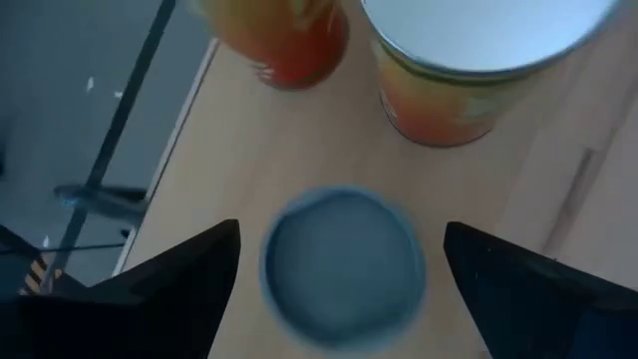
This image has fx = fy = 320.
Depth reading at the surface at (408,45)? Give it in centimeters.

8.2

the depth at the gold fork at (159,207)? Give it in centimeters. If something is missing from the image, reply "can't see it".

can't see it

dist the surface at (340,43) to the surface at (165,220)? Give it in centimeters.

15.7

